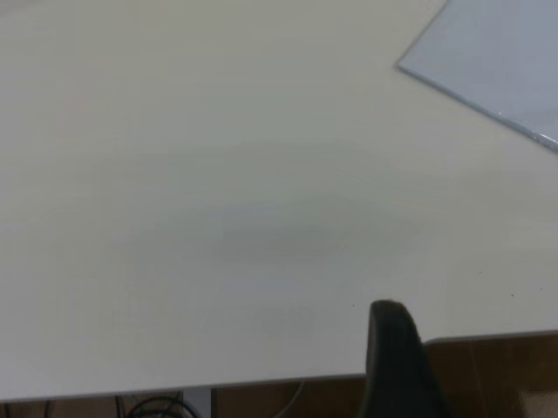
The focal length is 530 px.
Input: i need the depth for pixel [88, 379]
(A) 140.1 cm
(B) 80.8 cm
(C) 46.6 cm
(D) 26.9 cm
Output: C
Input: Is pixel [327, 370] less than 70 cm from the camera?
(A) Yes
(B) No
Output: A
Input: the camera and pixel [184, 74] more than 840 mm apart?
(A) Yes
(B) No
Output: B
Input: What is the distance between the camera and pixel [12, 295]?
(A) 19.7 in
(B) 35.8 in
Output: A
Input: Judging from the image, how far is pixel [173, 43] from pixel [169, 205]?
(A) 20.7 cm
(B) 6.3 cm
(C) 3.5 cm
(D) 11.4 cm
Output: A
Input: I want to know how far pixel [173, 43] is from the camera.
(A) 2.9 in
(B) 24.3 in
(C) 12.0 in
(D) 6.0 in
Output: B
